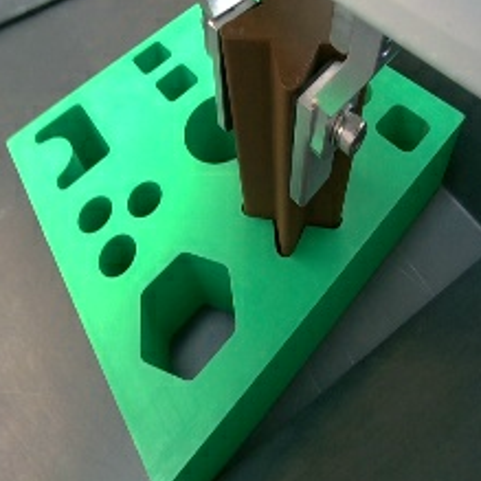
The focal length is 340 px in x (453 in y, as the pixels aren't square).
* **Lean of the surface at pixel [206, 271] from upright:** 4°
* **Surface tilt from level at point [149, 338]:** 90°
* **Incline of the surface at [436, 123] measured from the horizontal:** 1°
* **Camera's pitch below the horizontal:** 57°
